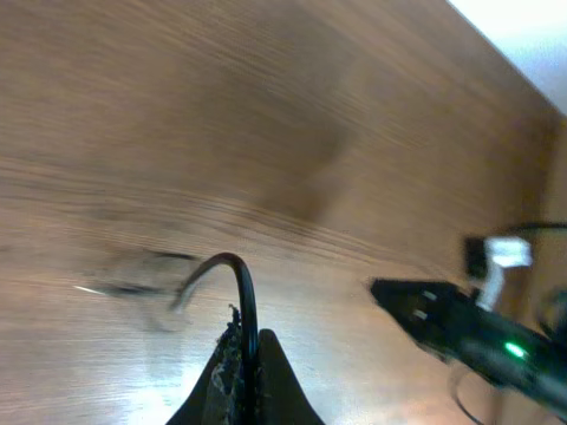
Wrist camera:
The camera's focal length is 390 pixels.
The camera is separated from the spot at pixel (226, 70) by thirty-eight centimetres.
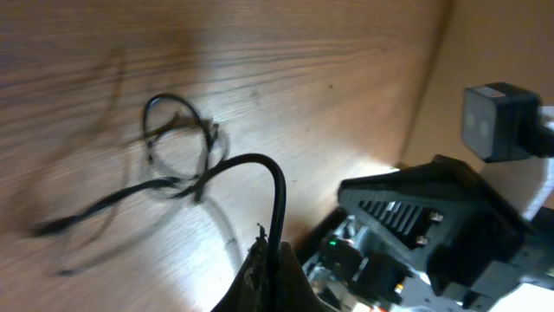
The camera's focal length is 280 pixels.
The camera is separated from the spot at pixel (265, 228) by thirty-seven centimetres.
